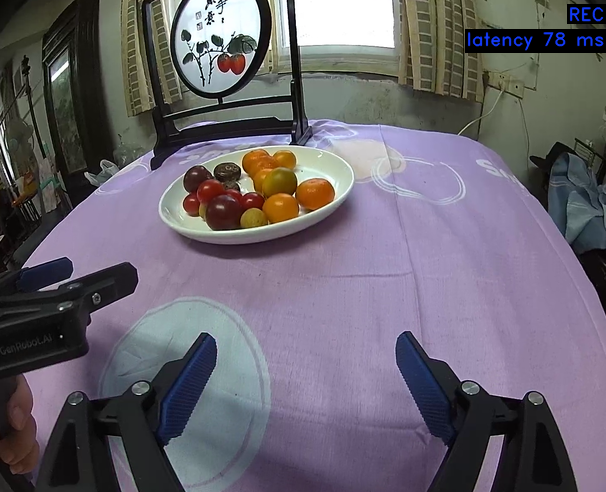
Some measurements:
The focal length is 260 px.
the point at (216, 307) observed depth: 0.210 m
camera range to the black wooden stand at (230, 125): 0.514 m
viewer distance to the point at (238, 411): 0.141 m
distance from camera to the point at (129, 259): 0.269 m
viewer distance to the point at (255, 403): 0.145 m
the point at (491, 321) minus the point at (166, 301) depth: -0.049 m
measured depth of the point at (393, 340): 0.175 m
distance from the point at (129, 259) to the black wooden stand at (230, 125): 0.377 m
